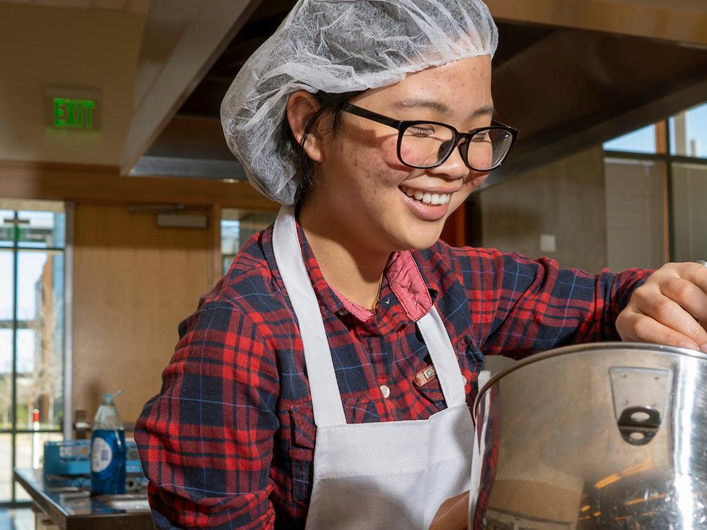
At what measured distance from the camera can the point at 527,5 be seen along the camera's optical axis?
7.22ft

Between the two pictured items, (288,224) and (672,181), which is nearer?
(288,224)

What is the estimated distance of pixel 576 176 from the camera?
5.96 meters

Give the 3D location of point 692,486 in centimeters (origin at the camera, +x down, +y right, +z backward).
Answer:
(12, 19, -61)

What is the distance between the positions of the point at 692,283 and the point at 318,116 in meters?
0.35

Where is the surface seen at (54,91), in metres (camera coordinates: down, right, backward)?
(-0.80, -1.37, -5.25)

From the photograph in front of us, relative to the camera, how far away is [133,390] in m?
5.40

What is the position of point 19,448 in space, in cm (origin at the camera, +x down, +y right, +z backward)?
(142, -257, -881)

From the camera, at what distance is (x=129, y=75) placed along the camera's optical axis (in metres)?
5.35

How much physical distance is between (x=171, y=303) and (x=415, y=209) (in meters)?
4.67

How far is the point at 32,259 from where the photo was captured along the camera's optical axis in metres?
8.02

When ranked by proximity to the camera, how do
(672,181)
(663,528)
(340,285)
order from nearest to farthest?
1. (663,528)
2. (340,285)
3. (672,181)

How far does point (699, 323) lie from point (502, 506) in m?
0.30

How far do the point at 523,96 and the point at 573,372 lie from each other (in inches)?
85.8

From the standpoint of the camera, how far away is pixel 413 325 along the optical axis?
1046 mm

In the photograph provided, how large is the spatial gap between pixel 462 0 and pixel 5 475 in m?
8.75

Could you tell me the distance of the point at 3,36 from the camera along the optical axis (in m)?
5.24

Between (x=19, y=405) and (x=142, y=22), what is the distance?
4.48 metres

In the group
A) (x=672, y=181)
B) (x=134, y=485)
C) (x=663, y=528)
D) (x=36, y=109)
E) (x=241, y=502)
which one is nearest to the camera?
(x=663, y=528)

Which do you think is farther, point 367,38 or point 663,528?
point 367,38

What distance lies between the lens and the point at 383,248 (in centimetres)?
97

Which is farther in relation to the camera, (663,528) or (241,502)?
(241,502)

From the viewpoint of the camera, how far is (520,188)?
5.74m
